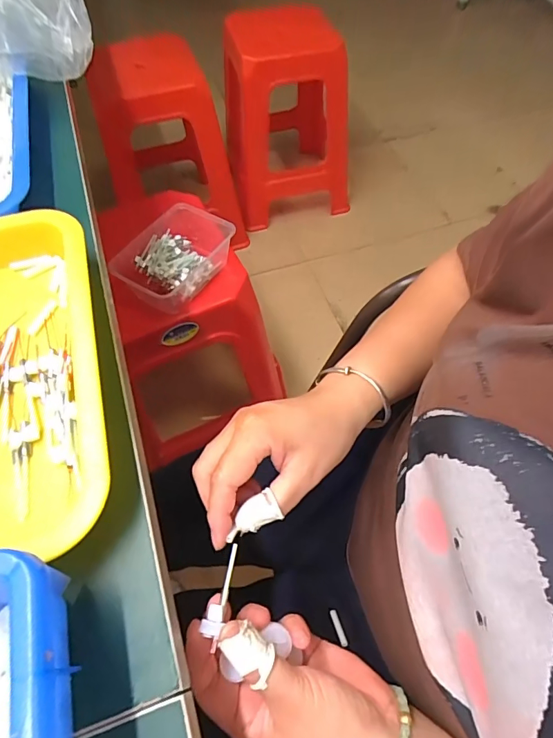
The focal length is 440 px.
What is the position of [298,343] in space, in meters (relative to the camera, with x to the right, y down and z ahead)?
(0.059, -0.067, 1.176)

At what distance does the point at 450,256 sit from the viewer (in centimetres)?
40.1

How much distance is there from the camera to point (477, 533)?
0.697 feet

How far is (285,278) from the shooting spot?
127.9cm

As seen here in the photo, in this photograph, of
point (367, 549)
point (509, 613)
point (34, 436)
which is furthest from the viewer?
point (367, 549)

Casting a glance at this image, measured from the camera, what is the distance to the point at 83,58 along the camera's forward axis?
1.612 feet

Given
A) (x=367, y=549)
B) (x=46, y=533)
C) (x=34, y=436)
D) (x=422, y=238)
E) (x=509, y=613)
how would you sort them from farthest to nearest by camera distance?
1. (x=422, y=238)
2. (x=367, y=549)
3. (x=34, y=436)
4. (x=46, y=533)
5. (x=509, y=613)

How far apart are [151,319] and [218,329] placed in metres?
0.10

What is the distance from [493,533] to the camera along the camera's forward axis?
208 mm

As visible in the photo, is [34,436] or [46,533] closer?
[46,533]

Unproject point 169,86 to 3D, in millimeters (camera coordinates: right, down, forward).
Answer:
(-254, -673, 1071)

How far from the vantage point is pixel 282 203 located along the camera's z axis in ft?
4.47

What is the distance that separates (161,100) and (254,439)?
99.1 centimetres

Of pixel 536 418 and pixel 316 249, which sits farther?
pixel 316 249

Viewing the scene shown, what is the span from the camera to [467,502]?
222 millimetres

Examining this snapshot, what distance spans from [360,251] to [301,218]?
21.9 cm

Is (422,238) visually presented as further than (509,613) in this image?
Yes

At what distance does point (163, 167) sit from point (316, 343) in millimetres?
797

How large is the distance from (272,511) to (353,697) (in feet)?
0.38

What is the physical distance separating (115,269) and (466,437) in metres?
0.52

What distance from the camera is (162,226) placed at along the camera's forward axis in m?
0.69

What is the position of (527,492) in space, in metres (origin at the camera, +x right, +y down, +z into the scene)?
(0.121, 0.060, 0.208)

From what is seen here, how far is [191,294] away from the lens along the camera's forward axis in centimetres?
65.3
